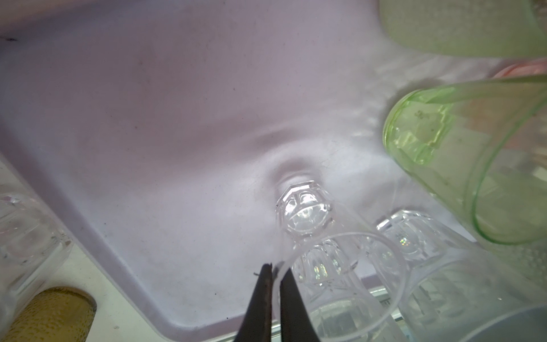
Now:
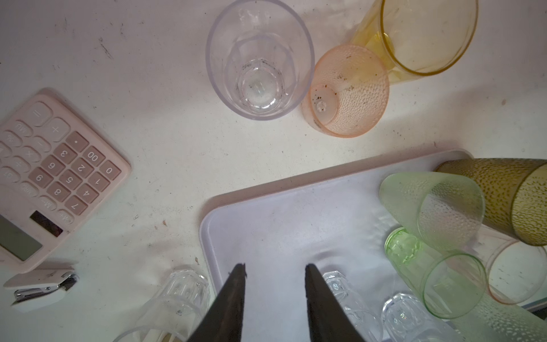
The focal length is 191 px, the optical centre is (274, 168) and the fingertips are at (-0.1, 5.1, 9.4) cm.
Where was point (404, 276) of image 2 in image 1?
[422, 175]
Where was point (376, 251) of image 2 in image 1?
[368, 142]
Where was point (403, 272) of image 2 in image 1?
[424, 164]
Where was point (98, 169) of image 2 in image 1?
out of view
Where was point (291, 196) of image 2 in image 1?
[171, 12]
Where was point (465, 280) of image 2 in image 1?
out of view
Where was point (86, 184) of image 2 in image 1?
out of view
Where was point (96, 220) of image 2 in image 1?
out of view
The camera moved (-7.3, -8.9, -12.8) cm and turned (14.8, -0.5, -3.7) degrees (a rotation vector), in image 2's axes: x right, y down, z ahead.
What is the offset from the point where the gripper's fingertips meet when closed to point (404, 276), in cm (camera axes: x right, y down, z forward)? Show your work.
Match in image 1: (422, 175)
Lens distortion: small, but non-square pixels can throw off triangulation
Estimated depth ≈ 23.1 cm
Right of the camera ≈ 15.6 cm
Down from the camera ≈ 12.2 cm
From the fingertips = (right, down, depth) − fingertips = (15.6, 12.2, 23.1) − (-0.1, 5.1, 9.4) = (15.7, 7.1, 13.7) cm
Between the fingers? no
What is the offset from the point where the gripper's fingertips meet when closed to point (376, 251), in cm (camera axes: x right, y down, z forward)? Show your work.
Match in image 1: (368, 142)
Lens distortion: small, but non-square pixels can throw off triangulation
Estimated depth ≈ 27.6 cm
Right of the camera ≈ 14.7 cm
Down from the camera ≈ 11.3 cm
From the fingertips = (right, down, depth) − fingertips = (14.7, 11.3, 27.6) − (-0.1, 5.1, 9.4) = (14.8, 6.2, 18.2) cm
Between the fingers? no
